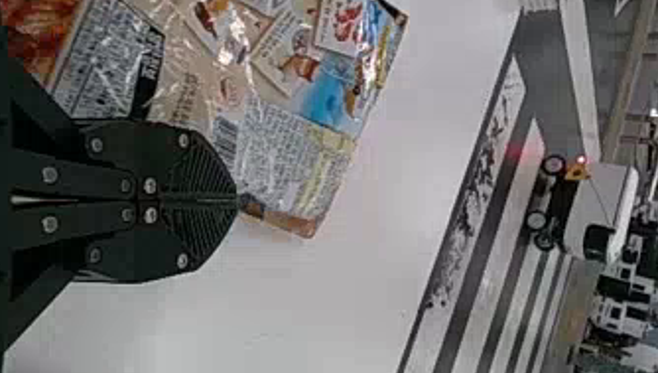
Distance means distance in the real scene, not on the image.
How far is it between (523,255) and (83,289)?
3871 mm

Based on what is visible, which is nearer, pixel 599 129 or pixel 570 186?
pixel 570 186

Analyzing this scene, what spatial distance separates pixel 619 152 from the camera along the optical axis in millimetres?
6219

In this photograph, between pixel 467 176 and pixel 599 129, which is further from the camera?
pixel 599 129

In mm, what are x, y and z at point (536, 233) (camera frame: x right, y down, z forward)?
(1879, 427, 3697)

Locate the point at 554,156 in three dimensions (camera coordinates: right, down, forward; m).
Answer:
(1.928, -0.255, 3.494)

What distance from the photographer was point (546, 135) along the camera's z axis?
11.360 ft

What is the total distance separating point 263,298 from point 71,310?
0.407 ft

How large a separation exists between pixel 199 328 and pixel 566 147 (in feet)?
15.125

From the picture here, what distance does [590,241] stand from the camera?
3131mm

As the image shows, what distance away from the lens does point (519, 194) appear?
10.423 feet

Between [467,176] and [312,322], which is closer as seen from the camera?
[312,322]

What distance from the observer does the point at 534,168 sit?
3407 mm

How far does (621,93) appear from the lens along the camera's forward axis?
5870 mm

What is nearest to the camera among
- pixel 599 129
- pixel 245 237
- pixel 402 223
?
pixel 245 237

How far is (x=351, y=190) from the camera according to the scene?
0.371 meters

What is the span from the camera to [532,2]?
0.578 m

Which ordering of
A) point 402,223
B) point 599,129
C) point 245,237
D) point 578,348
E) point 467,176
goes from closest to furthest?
point 245,237
point 402,223
point 467,176
point 599,129
point 578,348

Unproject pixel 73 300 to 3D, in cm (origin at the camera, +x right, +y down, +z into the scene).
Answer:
(-12.4, 5.6, 21.9)

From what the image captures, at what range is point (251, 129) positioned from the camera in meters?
0.246

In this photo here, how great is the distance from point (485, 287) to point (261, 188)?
3.034 metres

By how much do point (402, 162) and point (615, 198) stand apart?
11.232ft

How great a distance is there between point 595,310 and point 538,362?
3596 mm
